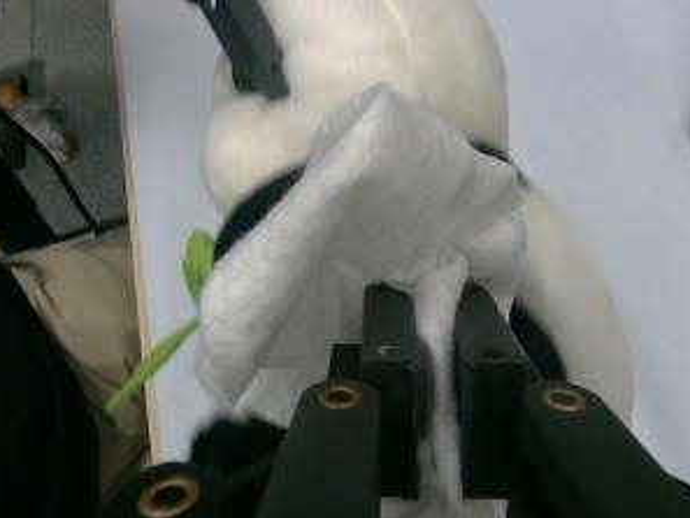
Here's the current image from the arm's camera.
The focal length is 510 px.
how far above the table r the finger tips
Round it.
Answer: about 14 cm
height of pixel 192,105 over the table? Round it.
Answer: about 0 cm
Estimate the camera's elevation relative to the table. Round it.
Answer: about 24 cm
